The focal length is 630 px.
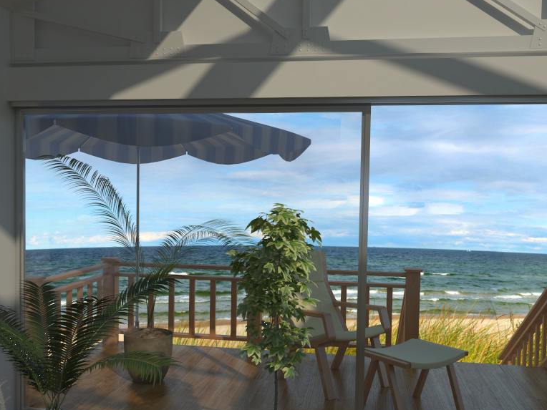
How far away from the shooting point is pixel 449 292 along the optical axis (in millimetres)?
9983

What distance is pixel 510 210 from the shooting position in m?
9.77

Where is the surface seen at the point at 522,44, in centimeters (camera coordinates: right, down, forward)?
(132, -85, 346)

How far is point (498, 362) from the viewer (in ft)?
32.3

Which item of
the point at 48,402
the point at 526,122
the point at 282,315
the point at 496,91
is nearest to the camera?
the point at 282,315

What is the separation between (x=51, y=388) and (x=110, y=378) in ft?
3.48

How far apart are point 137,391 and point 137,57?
80.2 inches

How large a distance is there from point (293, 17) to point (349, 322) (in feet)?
5.87

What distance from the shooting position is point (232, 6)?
3.74m

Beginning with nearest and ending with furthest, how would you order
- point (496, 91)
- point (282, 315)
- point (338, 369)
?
point (282, 315), point (496, 91), point (338, 369)

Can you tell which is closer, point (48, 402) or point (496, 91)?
point (496, 91)

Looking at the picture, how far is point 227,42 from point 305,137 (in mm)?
722

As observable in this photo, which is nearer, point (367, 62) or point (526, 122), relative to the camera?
point (367, 62)

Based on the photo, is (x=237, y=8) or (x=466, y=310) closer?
(x=237, y=8)

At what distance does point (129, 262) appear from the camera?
12.7ft

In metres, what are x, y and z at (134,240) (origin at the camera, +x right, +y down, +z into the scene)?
(-0.86, 0.22, 3.88)

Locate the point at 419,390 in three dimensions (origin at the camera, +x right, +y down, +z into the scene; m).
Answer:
(1.05, 1.34, 4.57)

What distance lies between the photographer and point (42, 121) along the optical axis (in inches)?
156

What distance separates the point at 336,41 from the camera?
3.60 meters

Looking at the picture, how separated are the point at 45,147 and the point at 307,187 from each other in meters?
1.67

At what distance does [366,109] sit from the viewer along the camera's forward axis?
11.9 feet

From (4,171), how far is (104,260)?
32.3 inches

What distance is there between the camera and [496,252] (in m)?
9.83
